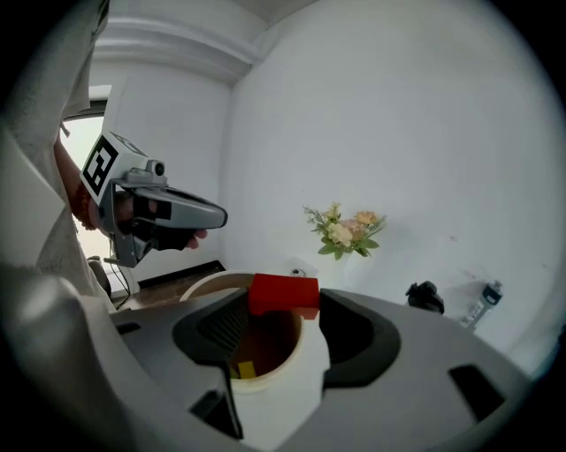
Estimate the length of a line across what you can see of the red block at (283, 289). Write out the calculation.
Real size ~ 2.7 cm
Edges: (282, 310), (285, 276)
Size in the image = sqrt((285 - 282)**2 + (310 - 276)**2) = 34 px
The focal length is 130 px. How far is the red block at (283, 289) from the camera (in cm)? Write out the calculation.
Depth = focal length * real size / size in the image = 130 * 2.7 / 34 = 10.3 cm
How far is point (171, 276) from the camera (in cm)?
110.8
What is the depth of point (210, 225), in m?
0.14
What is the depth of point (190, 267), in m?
1.23
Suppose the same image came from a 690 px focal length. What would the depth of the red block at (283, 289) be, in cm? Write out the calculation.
Depth = focal length * real size / size in the image = 690 * 2.7 / 34 = 54.8 cm
